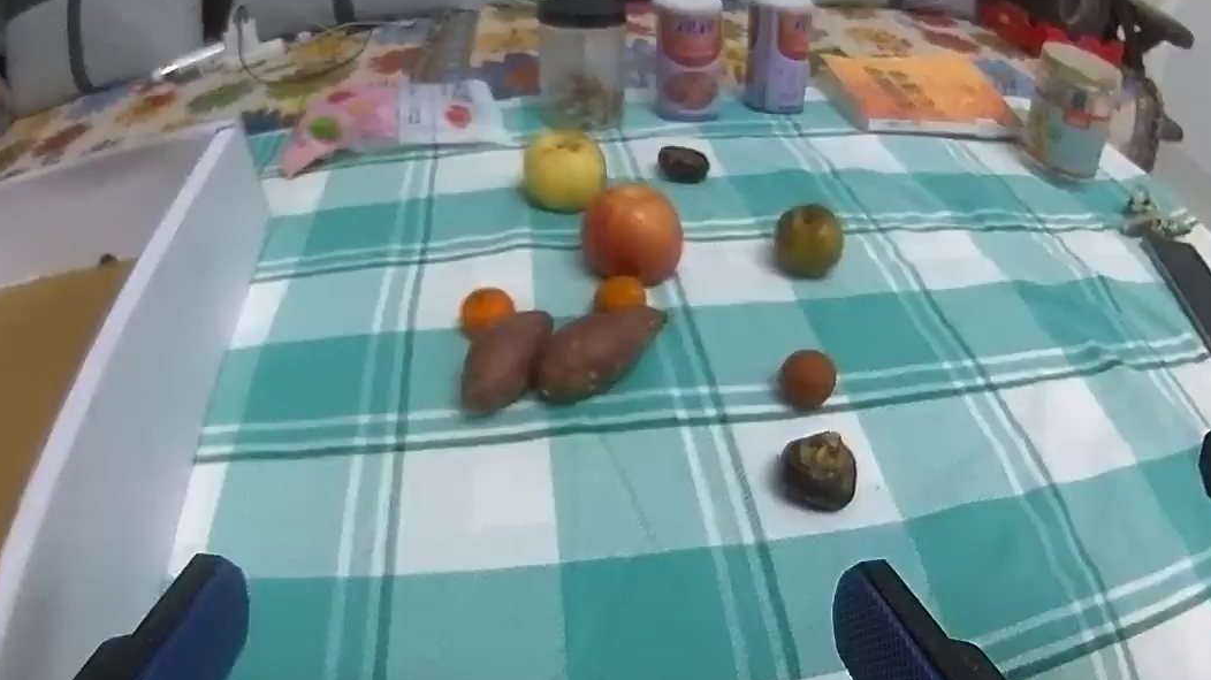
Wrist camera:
<question>From the camera's view, a person staring at the dark wrinkled fruit at pixel <820, 472> hears 'look at the yellow apple at pixel <564, 169>'. Which way do they turn, right or left?</question>
<answer>left</answer>
<question>If you flipped this picture across its horizontal axis, on which side of the dark wrinkled fruit at pixel <820, 472> would the yellow apple at pixel <564, 169> be: right or left?</question>
<answer>left</answer>
